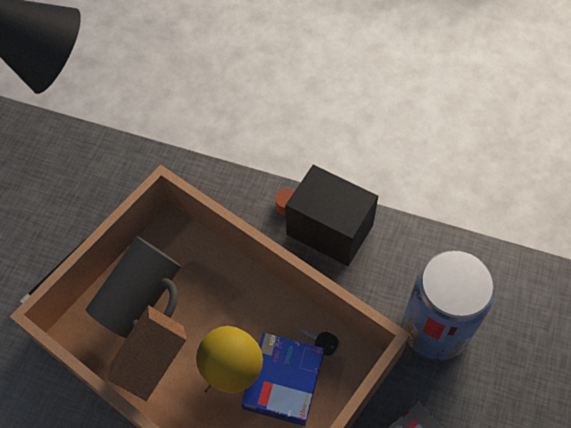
Compare the depth of the box near <330, 214> and the jar near <448, 304>; which is closer to the camera?
[a] the box [b] the jar

b

How far into the scene is the mug near <135, 288>, counting from the camera?
[a] 0.83m [b] 0.47m

a

Would you say the key near <323, 341> is behind pixel <53, 1>, depth-wise, from the camera's view?
[a] No [b] Yes

a

How far are pixel <26, 115> and pixel <142, 7> from each other?
[a] 0.62m [b] 1.13m

b

Please tell me the depth of pixel <317, 329> as seen from the camera.
[a] 1.25m [b] 0.89m [c] 1.75m [d] 2.45m

b

What's the distance between pixel <53, 1> and the key near <323, 341>?
[a] 1.04m [b] 2.55m [c] 1.63m

c

Work out how much farther pixel <367, 113> lies from the camera than pixel <188, 314> does.
[a] 1.47m [b] 0.99m

b

Which one's nearer, pixel <26, 115> or pixel <142, 7>?
[a] pixel <26, 115> [b] pixel <142, 7>

a

